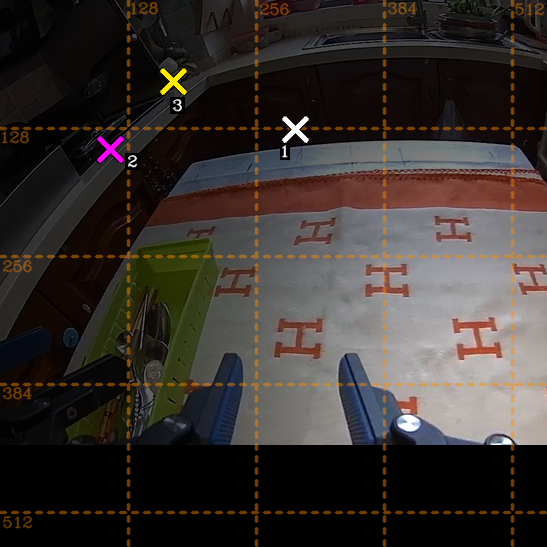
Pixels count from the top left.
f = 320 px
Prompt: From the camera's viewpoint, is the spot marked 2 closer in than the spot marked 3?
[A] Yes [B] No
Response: [A] Yes

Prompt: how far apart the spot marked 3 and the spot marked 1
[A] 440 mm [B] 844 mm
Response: [A] 440 mm

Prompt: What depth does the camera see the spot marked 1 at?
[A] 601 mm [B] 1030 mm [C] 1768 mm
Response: [B] 1030 mm

